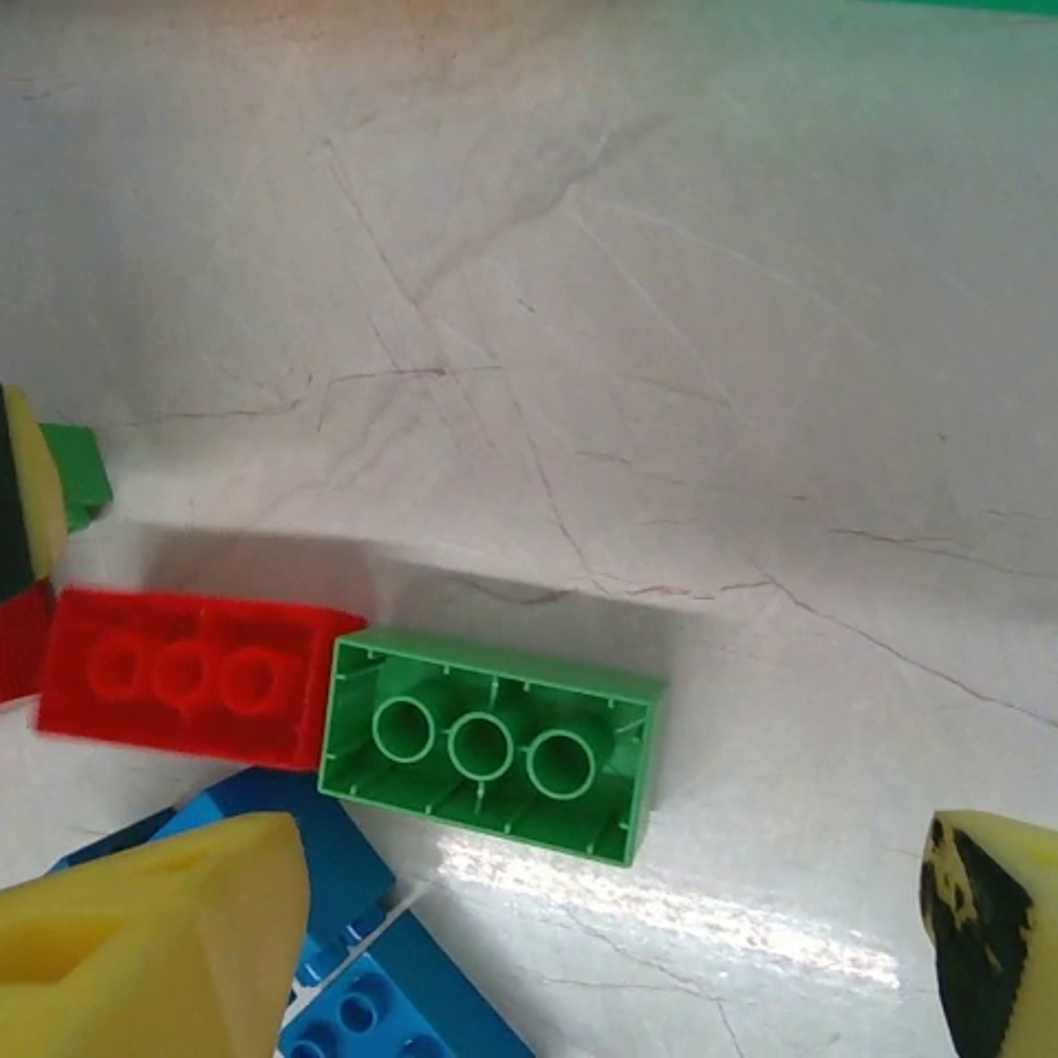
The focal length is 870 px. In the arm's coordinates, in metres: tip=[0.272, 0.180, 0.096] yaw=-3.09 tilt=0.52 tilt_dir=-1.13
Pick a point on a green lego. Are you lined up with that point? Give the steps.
Green lego: at (71, 446)
Spot straight below the gripper: (696, 711)
Error right in the image ≈ -0.143 m
Error up in the image ≈ 0.057 m
Image right, in the arm's axes = (cos(yaw), sin(yaw)) = (cos(-3.09), sin(-3.09)) = (-0.999, -0.052)
Image up, in the arm's axes = (-sin(yaw), cos(yaw)) = (0.052, -0.999)
Move = error right · image right + error up · image up = -0.143 · (-0.999, -0.052) + 0.057 · (0.052, -0.999) = (0.146, -0.050) m
Target = tip + move = (0.272, 0.180) + (0.146, -0.050) = (0.418, 0.130) m
Length of the move = √(0.146² + (-0.050)²) = 0.154 m
Lined up (within 0.02 m)? 0.154 ≥ 0.02, so no
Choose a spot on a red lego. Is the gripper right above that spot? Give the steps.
Red lego: at (184, 673)
Spot straight below the gripper: (696, 711)
Error right in the image ≈ -0.105 m
Error up in the image ≈ 0.007 m
Image right, in the arm's axes = (cos(yaw), sin(yaw)) = (cos(-3.09), sin(-3.09)) = (-0.999, -0.052)
Image up, in the arm's axes = (-sin(yaw), cos(yaw)) = (0.052, -0.999)
Move = error right · image right + error up · image up = -0.105 · (-0.999, -0.052) + 0.007 · (0.052, -0.999) = (0.105, -0.002) m
Target = tip + move = (0.272, 0.180) + (0.105, -0.002) = (0.377, 0.178) m
Length of the move = √(0.105² + (-0.002)²) = 0.105 m
Lined up (within 0.02 m)? 0.105 ≥ 0.02, so no
